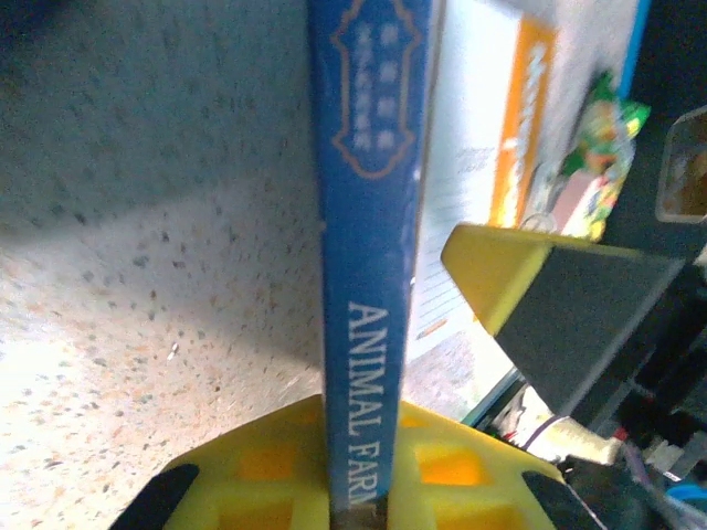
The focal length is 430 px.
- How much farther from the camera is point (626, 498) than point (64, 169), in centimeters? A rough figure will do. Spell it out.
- Twenty centimetres
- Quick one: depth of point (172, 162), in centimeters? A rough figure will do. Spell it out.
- Thirteen centimetres
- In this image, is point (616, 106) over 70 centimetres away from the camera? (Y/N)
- N
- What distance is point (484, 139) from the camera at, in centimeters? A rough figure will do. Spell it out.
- Twenty-six centimetres
